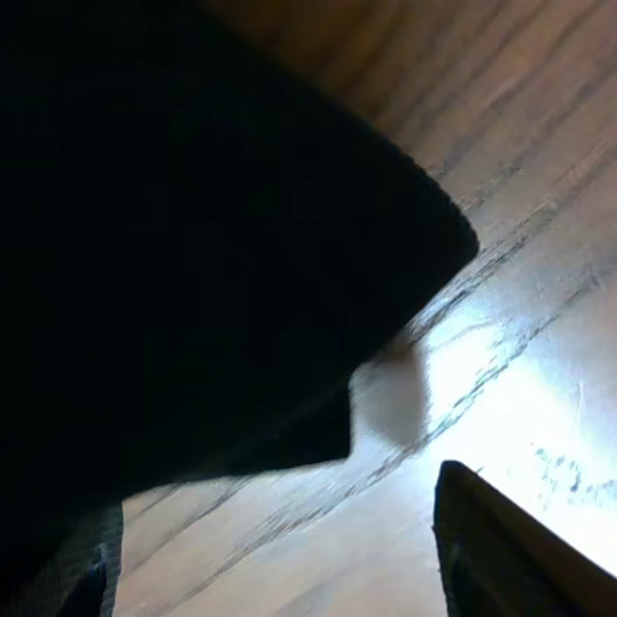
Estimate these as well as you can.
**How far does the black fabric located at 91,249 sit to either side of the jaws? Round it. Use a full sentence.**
Taken left-right from the claw, the black fabric located at 91,249 is located 0.03 metres left.

